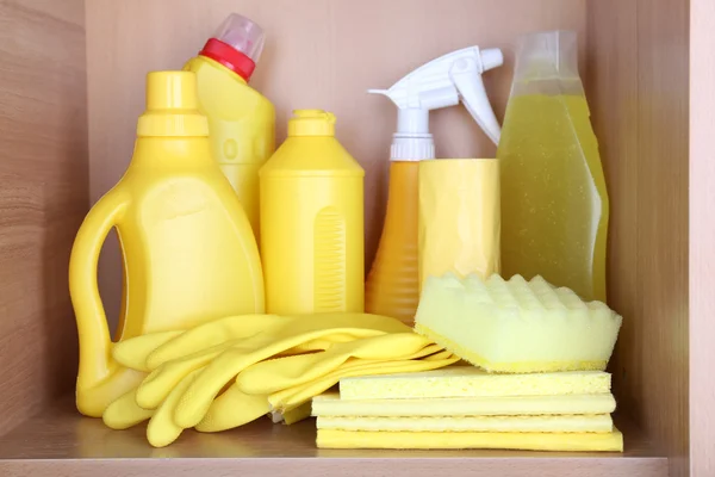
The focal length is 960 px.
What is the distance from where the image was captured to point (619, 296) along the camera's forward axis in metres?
0.76

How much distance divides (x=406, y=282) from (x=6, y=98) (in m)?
0.36

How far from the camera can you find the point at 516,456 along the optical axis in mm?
618

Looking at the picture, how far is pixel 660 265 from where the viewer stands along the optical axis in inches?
24.7

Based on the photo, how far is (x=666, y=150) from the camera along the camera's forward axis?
0.61 m

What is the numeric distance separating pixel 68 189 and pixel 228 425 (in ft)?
0.96

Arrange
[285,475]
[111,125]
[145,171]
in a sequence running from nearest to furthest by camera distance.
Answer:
[285,475] → [145,171] → [111,125]

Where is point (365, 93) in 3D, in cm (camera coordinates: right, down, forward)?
(1, -14, 93)

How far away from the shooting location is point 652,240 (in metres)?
0.65

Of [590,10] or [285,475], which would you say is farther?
[590,10]

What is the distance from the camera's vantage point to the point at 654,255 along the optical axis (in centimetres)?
64

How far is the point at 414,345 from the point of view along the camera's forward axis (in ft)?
2.29

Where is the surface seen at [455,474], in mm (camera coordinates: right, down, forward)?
(63, 150, 615)

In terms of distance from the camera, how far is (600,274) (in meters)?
0.80

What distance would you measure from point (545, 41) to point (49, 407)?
20.6 inches

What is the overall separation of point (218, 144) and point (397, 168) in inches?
6.3

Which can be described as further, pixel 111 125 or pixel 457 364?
pixel 111 125

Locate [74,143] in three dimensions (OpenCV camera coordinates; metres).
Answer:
(-0.25, -0.09, 0.87)

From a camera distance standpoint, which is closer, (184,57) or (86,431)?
(86,431)

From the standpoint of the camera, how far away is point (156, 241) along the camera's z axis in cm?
75

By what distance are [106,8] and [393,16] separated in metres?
0.27

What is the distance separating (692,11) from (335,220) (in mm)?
354

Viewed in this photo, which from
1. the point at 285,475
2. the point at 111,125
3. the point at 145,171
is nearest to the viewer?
the point at 285,475
